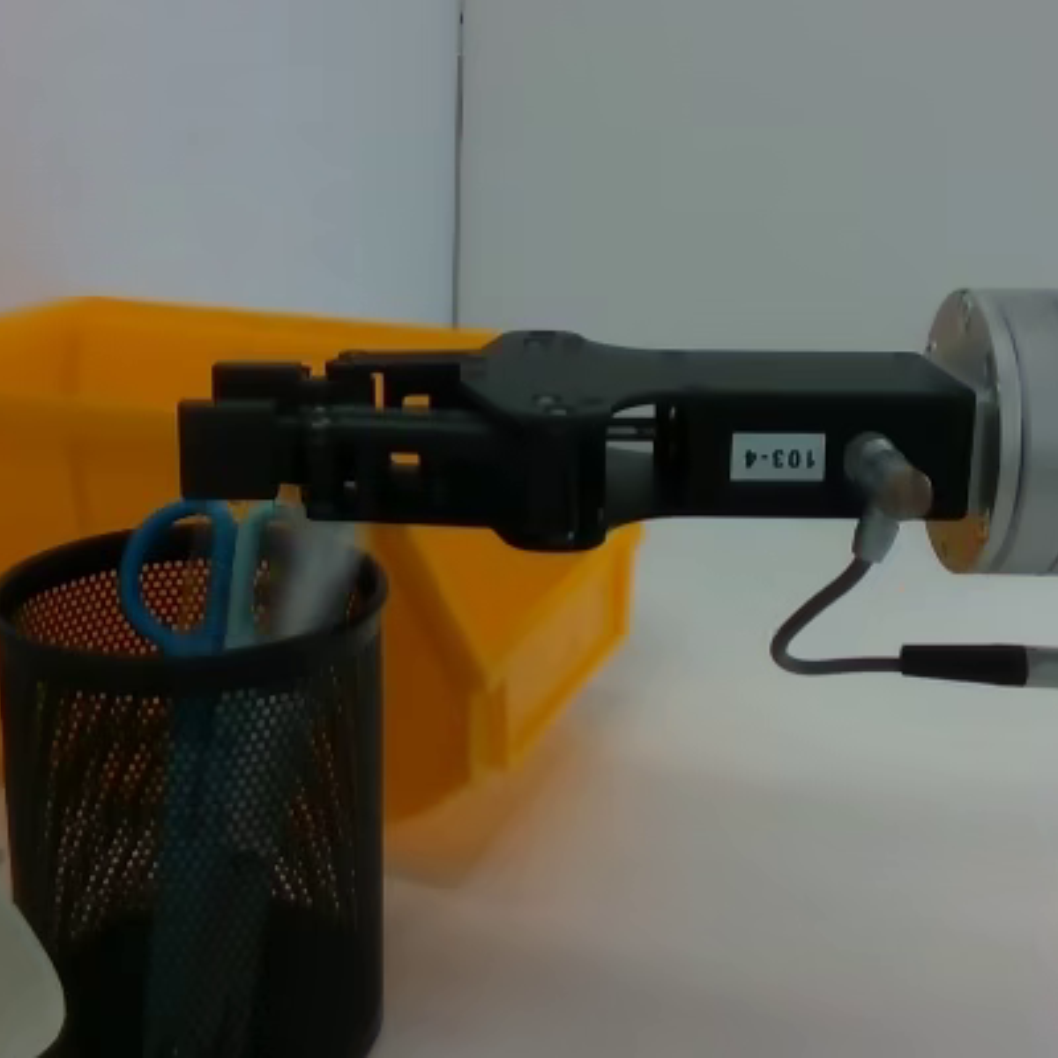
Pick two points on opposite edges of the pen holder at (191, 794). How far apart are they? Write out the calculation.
True size ~ 7.5 cm
Opposite edges: (6, 796), (379, 796)
Size in pixels = 379 - 6 = 373 px
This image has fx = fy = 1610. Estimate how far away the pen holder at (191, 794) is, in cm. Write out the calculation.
Distance from the camera = focal length * true size / size in pixels = 1610 * 7.5 / 373 = 32.4 cm
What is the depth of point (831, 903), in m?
0.42
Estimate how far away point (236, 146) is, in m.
0.68
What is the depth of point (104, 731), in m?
0.30
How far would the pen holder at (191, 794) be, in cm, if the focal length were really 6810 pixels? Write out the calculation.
Distance from the camera = focal length * true size / size in pixels = 6810 * 7.5 / 373 = 136.9 cm
